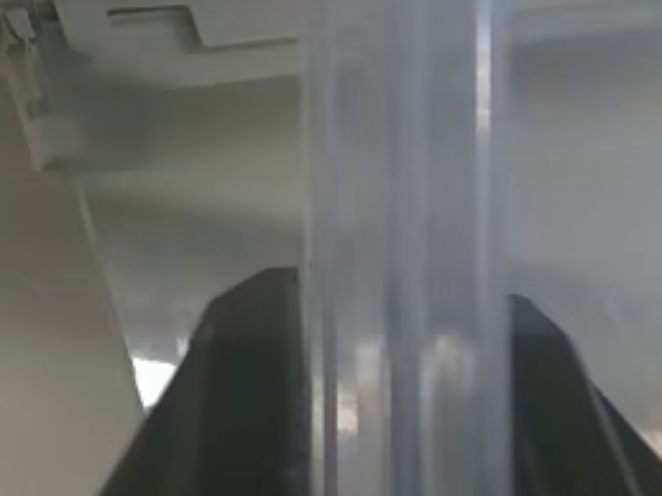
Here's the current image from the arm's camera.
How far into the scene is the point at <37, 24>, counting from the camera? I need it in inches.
7 inches or so.

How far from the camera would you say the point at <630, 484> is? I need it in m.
The camera is 0.07 meters from the point at <630, 484>.

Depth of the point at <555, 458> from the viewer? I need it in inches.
It's 3 inches away.

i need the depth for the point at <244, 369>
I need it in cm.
The camera is 7 centimeters from the point at <244, 369>.

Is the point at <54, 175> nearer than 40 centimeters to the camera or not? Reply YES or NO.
YES

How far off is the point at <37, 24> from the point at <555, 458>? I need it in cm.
Looks like 14 centimeters.

